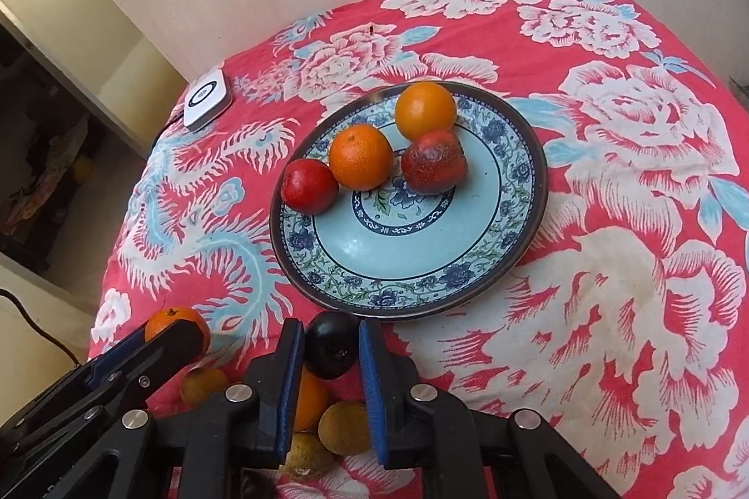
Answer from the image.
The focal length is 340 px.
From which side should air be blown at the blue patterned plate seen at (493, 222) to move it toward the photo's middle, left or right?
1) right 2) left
1
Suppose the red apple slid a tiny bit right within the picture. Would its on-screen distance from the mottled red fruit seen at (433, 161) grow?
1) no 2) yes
1
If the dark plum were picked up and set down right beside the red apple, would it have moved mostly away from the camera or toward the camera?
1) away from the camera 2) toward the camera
1
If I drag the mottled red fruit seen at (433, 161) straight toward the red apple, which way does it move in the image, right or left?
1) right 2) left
2
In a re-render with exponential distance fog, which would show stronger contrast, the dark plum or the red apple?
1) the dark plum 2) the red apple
1
